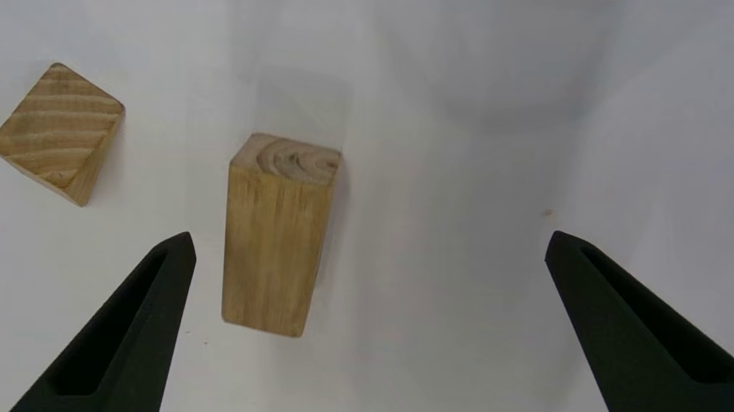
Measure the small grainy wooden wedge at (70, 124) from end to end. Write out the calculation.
Actual span ≈ 3.6 cm
Endpoints: (34, 178), (96, 86)
Span in pixels = √((96 - 34)² + (178 - 86)²) = 111 px
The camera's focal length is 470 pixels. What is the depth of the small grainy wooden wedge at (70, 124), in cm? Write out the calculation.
Depth = focal length × actual span / span in pixels = 470 × 3.6 / 111 = 15.2 cm
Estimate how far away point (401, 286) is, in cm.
18.4
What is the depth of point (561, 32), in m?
0.13
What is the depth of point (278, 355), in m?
0.21
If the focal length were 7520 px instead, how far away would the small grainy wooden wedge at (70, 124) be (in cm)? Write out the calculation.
Depth = focal length × actual span / span in pixels = 7520 × 3.6 / 111 = 243.9 cm
